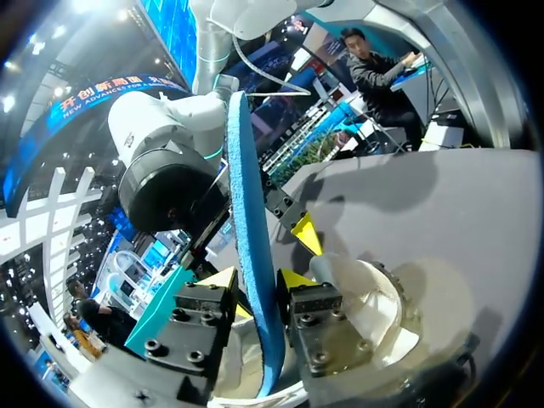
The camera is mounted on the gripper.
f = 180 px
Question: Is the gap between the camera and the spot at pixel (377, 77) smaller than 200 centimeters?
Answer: yes

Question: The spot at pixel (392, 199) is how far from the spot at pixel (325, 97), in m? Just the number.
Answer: 2.152

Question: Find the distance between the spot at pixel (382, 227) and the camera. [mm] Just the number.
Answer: 218

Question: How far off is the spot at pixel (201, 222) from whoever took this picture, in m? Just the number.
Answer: 0.170

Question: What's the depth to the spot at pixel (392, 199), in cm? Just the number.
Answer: 23.5

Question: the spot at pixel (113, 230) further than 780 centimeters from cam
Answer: no

